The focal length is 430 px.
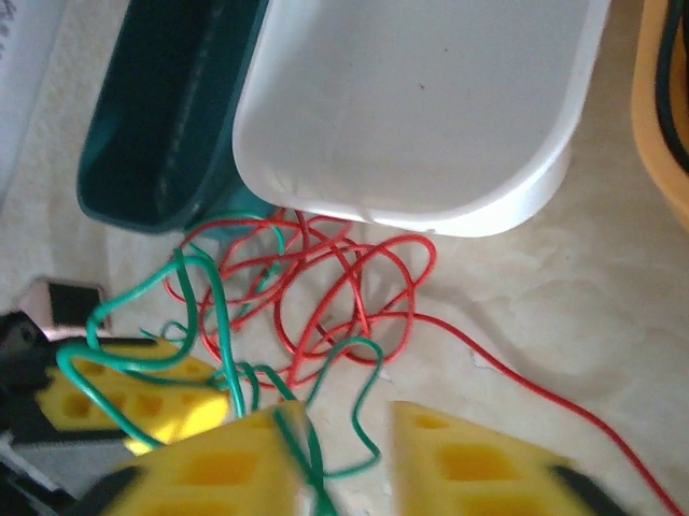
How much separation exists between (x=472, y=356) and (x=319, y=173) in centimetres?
13.6

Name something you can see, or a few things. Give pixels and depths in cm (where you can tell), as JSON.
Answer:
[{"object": "green cable", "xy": [317, 459]}, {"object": "red cable", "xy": [355, 280]}, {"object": "white tub", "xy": [431, 108], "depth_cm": 23.1}]

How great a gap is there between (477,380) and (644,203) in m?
0.101

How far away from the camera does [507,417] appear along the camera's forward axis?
18.2cm

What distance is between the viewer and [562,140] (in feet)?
0.427

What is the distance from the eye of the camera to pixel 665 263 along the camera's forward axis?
0.163 metres

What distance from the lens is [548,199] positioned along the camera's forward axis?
0.182m

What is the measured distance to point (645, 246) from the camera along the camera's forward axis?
0.167m

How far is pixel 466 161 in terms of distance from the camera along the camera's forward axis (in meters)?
0.213

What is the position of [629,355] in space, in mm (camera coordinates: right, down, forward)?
(111, 36, 163)

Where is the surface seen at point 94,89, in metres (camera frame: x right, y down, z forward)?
(-0.289, -0.200, 0.484)

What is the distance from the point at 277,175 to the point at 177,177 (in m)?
0.163

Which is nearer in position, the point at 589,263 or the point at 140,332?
the point at 589,263

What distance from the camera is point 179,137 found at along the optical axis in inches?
13.98

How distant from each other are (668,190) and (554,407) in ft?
0.326

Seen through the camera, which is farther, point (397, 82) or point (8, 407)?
point (397, 82)

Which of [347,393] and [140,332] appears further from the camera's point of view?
[140,332]

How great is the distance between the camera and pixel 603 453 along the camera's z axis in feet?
0.529
